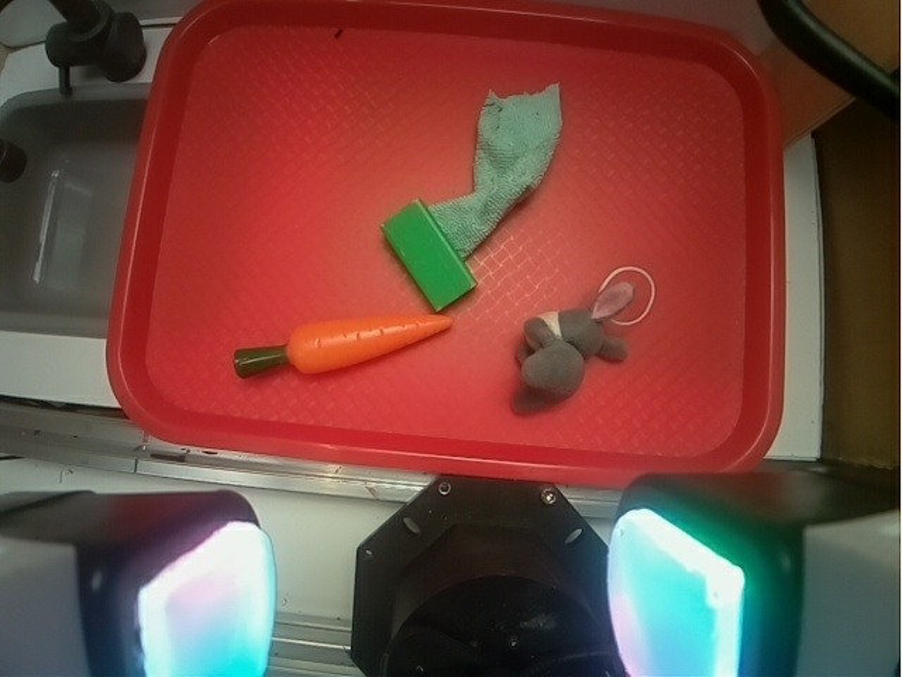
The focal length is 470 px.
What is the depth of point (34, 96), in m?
0.305
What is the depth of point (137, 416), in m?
0.273
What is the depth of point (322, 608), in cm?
27.7
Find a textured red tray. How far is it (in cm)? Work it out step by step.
Pixel: (675, 155)
Opposite edges: (131, 206), (782, 262)
Apparent span = √((782 − 131)² + (262 − 206)²) = 653 px
Actual span ≈ 41.1 cm
Distance from the camera = focal length × actual span ÷ apparent span = 470 × 41.1 ÷ 653 = 29.6 cm
